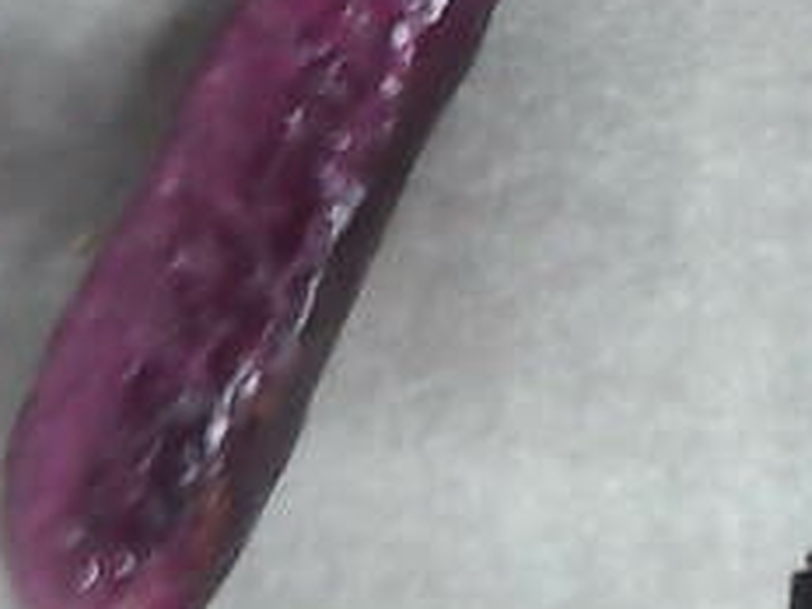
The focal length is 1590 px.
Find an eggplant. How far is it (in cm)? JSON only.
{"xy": [152, 439], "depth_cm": 23.0}
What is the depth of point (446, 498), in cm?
26.2
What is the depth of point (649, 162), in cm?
24.6
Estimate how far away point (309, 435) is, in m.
0.26
